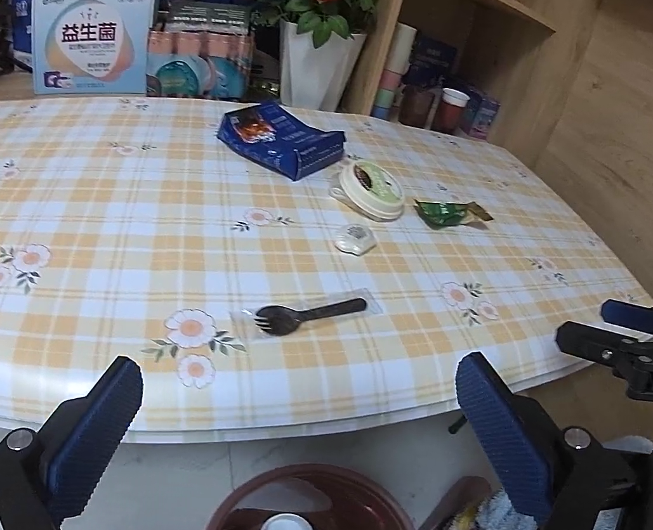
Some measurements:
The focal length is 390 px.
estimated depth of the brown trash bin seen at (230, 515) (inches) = 15.5
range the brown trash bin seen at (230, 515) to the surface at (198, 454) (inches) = 11.6
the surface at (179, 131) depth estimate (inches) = 20.7
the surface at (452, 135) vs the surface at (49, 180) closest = surface at (49, 180)
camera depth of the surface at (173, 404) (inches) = 9.7
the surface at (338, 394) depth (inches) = 11.3
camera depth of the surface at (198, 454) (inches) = 25.7
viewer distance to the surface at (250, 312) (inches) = 12.4
